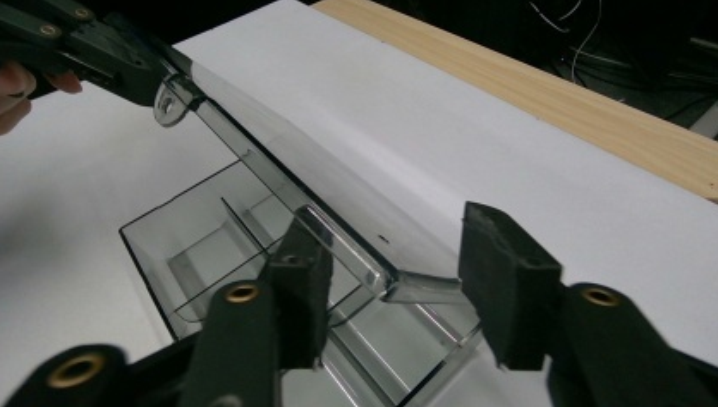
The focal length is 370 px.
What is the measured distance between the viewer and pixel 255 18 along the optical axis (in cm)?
51.4

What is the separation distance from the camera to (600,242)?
23.7cm

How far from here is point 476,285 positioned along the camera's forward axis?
8.5 cm

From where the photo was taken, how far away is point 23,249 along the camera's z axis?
0.946ft

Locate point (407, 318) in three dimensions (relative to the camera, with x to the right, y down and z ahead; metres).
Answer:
(0.028, 0.067, 0.218)

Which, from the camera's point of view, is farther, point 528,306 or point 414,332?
point 414,332

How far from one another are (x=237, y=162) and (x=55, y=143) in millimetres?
259

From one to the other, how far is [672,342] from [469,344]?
0.377 feet

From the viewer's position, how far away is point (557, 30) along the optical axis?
4.466 ft

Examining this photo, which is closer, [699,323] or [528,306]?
[528,306]

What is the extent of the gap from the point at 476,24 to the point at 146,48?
1.35m

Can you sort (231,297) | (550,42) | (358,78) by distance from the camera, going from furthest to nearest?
(550,42) > (358,78) > (231,297)

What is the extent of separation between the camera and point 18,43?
16.0cm

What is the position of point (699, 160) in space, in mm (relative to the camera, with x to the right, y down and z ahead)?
(277, -35, 300)

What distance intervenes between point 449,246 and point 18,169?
406 mm

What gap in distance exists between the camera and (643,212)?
0.816 ft

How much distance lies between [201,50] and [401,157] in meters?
0.32

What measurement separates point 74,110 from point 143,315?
302mm

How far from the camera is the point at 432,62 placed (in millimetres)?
433

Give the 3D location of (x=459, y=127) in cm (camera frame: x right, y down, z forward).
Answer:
(8.7, -6.5, 32.3)

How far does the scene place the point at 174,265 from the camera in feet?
0.86

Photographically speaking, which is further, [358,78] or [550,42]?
[550,42]

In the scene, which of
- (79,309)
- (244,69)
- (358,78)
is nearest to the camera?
(79,309)
